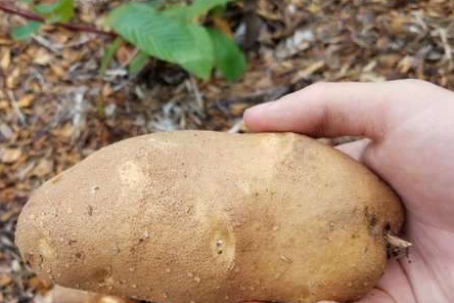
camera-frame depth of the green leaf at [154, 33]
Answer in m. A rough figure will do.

0.76 m

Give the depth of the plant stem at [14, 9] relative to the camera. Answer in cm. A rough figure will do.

80 cm

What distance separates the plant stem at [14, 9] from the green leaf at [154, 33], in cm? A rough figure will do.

14 cm

